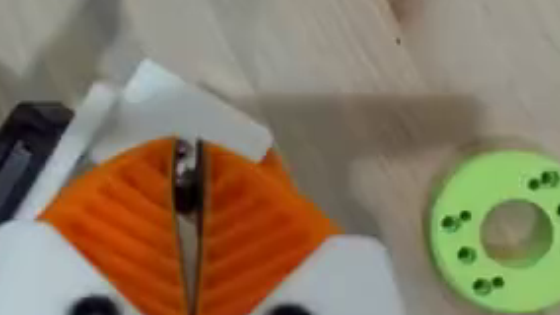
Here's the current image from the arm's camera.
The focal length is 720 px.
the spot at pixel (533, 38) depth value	16.9 inches
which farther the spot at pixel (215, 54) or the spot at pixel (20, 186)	The spot at pixel (215, 54)
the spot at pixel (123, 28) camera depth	16.5 inches
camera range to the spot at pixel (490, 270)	16.4 inches
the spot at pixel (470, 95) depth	16.9 inches
